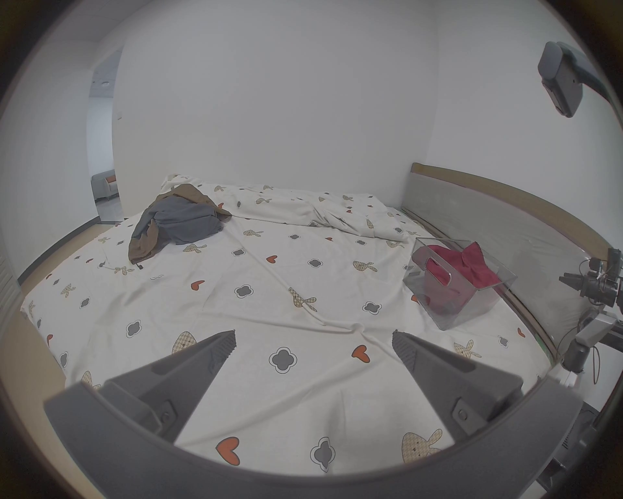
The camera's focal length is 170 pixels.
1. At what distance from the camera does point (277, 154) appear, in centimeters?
I'd estimate 112.6 cm.
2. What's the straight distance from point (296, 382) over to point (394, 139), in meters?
About 1.539 m, straight-line.
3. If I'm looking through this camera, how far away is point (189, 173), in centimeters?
114.6 cm.
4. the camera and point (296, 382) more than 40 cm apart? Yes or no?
no
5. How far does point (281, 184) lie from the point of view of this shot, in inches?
About 48.8 in from the camera.
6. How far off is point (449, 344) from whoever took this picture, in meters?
Point (449, 344) sits about 0.289 m away.
